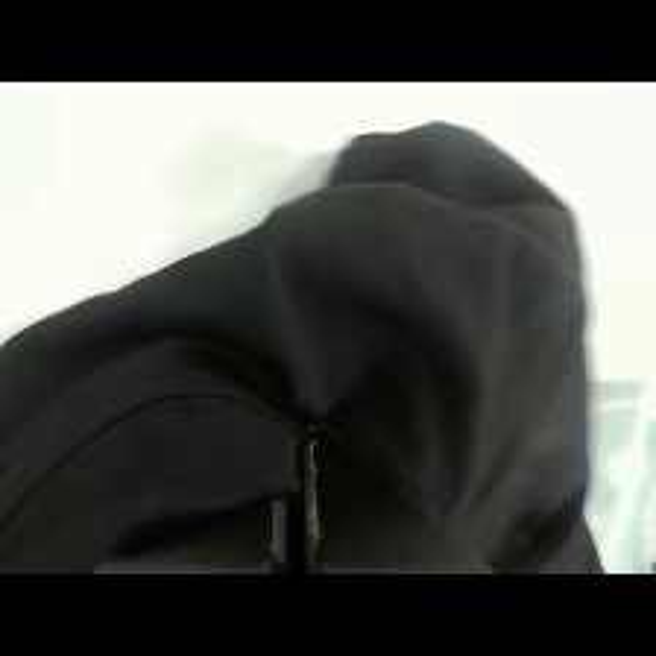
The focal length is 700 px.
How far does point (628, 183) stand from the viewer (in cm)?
42.4

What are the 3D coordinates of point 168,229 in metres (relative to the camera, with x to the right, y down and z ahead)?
(-0.039, -0.031, 0.201)

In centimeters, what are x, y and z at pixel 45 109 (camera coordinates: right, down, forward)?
(-6.2, -5.5, 16.8)

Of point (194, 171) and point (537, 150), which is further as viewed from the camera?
point (537, 150)

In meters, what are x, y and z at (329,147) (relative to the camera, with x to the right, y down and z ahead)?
(0.008, -0.065, 0.240)

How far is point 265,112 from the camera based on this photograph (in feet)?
0.712

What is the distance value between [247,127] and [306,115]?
26 mm

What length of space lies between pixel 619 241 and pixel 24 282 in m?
0.370

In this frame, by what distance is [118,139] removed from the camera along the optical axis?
0.602 feet

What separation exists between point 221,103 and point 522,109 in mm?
175

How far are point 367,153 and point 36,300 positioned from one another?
0.133m

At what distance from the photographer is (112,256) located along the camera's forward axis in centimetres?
19.0

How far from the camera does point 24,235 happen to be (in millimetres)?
171

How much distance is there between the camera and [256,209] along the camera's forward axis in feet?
0.729

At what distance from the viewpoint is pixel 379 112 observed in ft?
0.834

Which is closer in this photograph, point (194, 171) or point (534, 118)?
point (194, 171)

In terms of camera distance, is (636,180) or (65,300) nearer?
(65,300)

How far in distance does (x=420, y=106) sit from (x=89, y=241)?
0.483ft

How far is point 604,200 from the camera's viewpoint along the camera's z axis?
40.7 cm

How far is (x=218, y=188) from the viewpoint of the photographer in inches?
8.27
